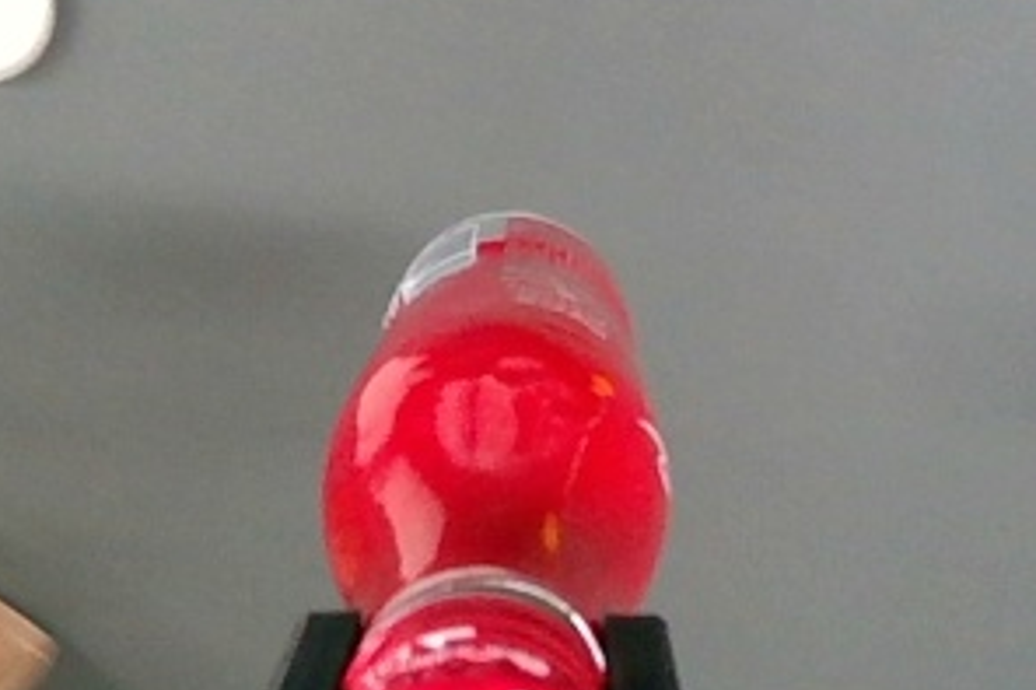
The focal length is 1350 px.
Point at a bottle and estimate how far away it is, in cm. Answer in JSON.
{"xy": [491, 464], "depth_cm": 16.5}
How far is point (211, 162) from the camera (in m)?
0.60
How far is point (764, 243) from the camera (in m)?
0.60
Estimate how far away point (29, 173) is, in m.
0.61
